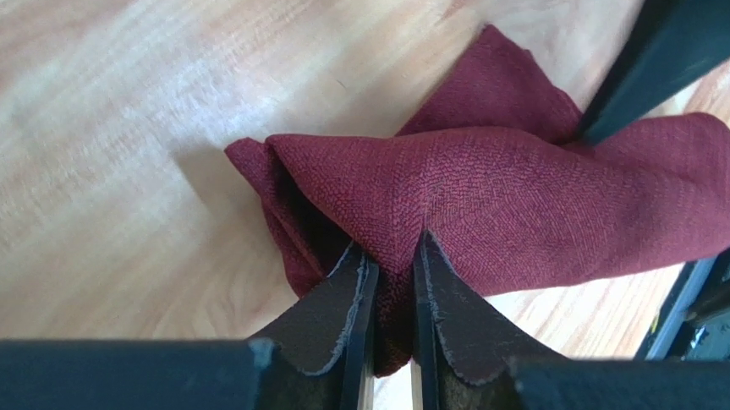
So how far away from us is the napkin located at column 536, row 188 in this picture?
6.6 in
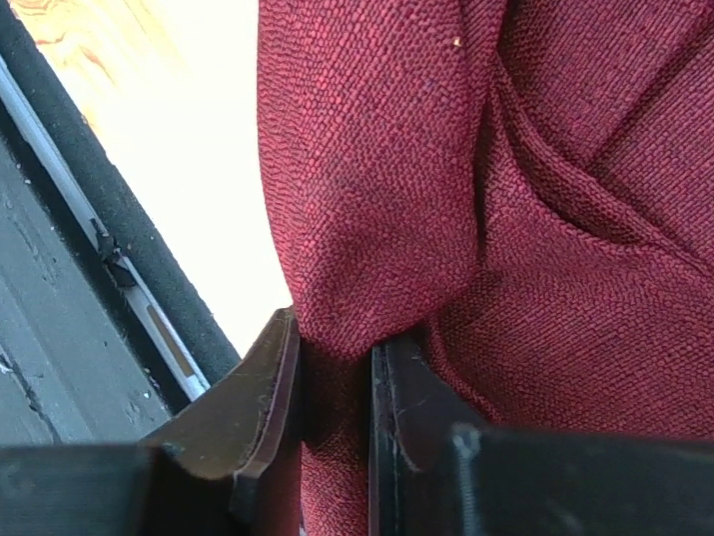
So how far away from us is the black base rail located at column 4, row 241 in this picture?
9.4 in
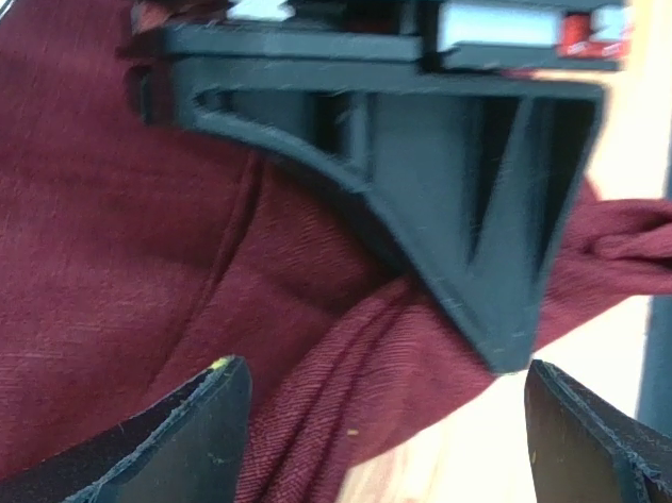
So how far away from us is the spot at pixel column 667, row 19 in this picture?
10.6 in
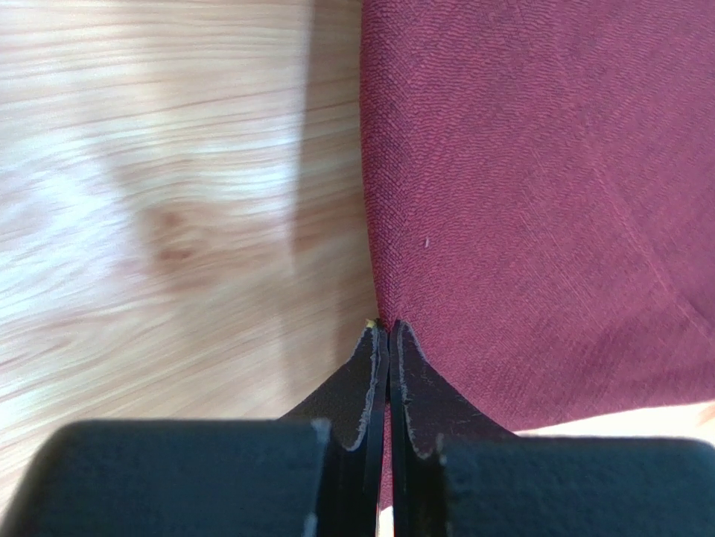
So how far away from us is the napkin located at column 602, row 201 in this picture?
8.1 in
